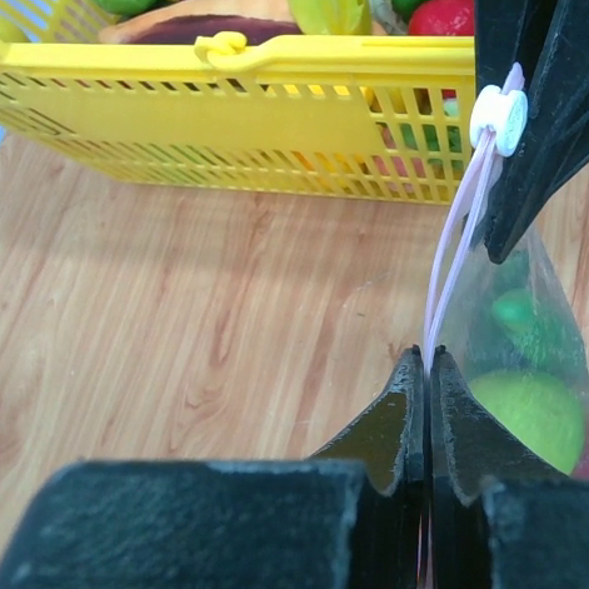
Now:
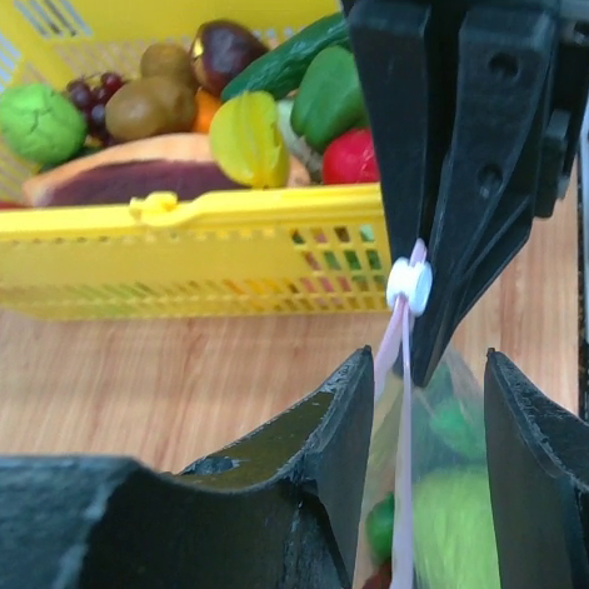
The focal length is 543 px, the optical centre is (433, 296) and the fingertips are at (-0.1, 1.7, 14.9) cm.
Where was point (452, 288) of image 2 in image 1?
[553, 140]
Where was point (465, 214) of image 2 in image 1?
out of view
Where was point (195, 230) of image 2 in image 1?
[264, 80]
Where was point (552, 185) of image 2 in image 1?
out of view
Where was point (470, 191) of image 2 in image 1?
out of view
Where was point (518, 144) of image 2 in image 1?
out of view
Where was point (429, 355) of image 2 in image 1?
[512, 223]
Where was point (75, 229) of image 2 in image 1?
[141, 69]
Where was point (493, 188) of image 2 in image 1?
out of view
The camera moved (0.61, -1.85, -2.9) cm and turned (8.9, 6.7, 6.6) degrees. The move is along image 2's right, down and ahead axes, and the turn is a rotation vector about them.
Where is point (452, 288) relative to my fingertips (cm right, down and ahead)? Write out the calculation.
In image 1: (553, 140)
Lens distortion: small
Without the rotation = (553, 140) rotated by (-8.9, -6.7, -6.6) degrees = (472, 221)
Shift in y = 221 - 288 = -67 px
Pixels from centre = 221 - 296 = -75 px
Depth = (focal length * move down - pixels from centre * move ahead) / shift = (543 * (-1.85) - (-75) * (-2.9)) / (-67) = (-1004.55 - 217.5) / (-67) = -1222.05 / (-67) = 18.2 cm
Right of the camera = (x - centre x) * depth / focal length = (452 - 433) * 18.2 / 543 = 0.6 cm
Down from the camera = (y - centre y) * depth / focal length = (288 - 296) * 18.2 / 543 = -0.3 cm
From the fingertips = (right, down, depth) - fingertips = (0.6, -0.3, 18.2) - (-0.1, 1.7, 14.9) = (0.7, -2.0, 3.3) cm
Would closing now pinch that exact spot? no
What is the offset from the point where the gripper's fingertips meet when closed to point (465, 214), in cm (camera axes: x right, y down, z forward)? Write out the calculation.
In image 1: out of view, so can't triangulate
Depth: about 16.5 cm
Right of the camera = (x - centre x) * depth / focal length = (465 - 433) * 16.5 / 543 = 1.0 cm
Down from the camera = (y - centre y) * depth / focal length = (214 - 296) * 16.5 / 543 = -2.5 cm
From the fingertips = (right, down, depth) - fingertips = (1.0, -2.5, 16.5) - (-0.1, 1.7, 14.9) = (1.1, -4.2, 1.6) cm
Would closing now pinch that exact spot? no
